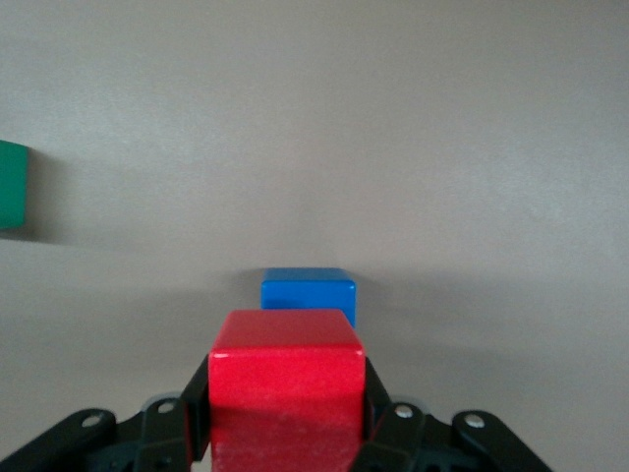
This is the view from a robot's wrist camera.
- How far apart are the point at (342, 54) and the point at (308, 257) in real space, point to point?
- 129mm.
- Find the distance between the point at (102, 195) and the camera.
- 231mm.
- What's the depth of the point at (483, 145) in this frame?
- 247mm.
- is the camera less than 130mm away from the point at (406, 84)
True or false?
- False.
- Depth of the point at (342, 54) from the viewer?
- 236mm.
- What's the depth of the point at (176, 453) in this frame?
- 90mm.
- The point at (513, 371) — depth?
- 261mm.
